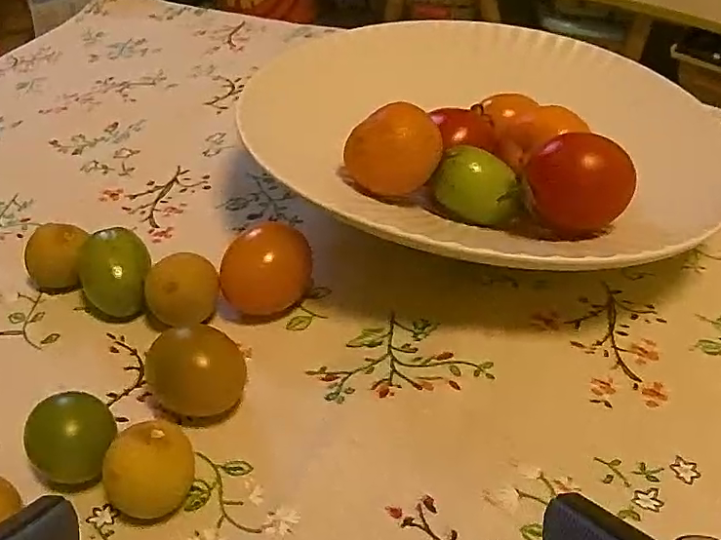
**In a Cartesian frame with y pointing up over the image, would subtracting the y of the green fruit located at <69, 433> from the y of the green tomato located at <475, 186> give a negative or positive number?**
positive

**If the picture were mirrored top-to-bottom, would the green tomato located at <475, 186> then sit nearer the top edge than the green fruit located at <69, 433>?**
no

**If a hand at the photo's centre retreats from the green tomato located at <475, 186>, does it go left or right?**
left

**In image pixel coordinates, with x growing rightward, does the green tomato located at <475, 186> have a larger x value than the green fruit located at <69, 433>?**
yes

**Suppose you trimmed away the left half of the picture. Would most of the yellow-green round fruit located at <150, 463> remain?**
no

